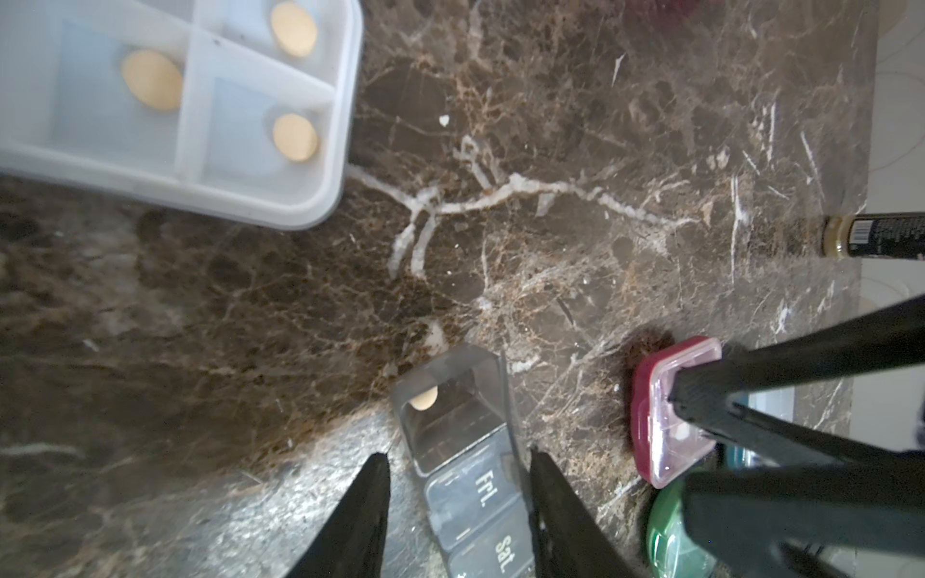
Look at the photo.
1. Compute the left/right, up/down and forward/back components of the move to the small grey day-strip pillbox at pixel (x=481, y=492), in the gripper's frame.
0.8cm to the right, 2.2cm down, 0.8cm forward
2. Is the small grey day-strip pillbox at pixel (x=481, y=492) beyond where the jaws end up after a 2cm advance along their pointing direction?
Nope
